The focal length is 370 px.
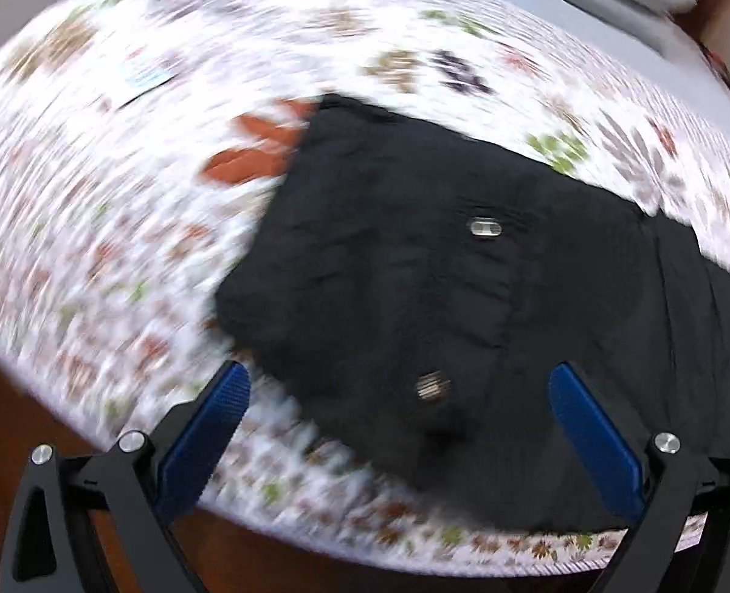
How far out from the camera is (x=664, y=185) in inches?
14.24

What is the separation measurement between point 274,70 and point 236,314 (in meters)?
0.239

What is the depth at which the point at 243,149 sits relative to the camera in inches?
9.32

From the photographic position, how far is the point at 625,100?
45.3 cm

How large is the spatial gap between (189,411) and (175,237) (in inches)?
6.03

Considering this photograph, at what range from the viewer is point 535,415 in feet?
0.565

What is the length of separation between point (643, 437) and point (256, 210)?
22.0 centimetres

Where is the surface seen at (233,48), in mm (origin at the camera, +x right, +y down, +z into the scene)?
(-136, -237, 291)

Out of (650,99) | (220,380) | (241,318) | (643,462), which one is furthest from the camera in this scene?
(650,99)

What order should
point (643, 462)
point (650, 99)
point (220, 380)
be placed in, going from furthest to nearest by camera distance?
point (650, 99), point (220, 380), point (643, 462)

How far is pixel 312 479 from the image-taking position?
0.186 meters

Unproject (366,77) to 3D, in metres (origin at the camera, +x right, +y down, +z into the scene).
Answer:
(-0.002, -0.204, 0.308)

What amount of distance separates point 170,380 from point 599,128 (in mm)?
527

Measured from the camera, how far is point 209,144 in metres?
0.233

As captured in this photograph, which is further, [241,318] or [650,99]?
[650,99]

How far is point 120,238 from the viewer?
0.197 m

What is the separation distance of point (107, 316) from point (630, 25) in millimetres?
1196

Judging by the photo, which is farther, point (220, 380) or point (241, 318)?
point (241, 318)

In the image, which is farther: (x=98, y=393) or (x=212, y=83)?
(x=212, y=83)

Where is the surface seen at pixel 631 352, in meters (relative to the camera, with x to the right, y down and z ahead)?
(0.172, 0.041, 0.198)

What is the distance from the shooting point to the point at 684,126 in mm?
471

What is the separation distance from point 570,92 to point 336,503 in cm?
54.7

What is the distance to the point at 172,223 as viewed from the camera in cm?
20.6
